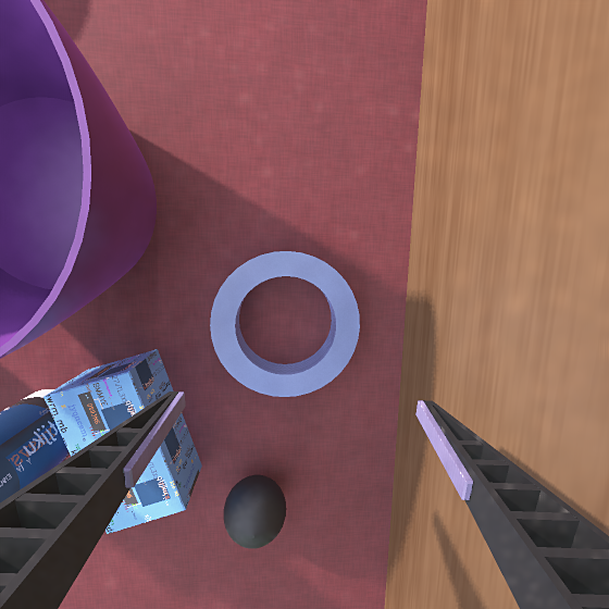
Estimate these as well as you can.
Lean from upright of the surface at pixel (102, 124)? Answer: 7 degrees
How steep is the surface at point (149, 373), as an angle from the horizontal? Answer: 90 degrees
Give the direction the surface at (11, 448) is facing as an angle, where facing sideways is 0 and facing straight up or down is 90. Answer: 0 degrees
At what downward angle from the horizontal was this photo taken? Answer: 80 degrees
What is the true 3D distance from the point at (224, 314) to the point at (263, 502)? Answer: 14.7 cm
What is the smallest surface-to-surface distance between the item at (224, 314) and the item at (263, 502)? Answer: 7.3 cm
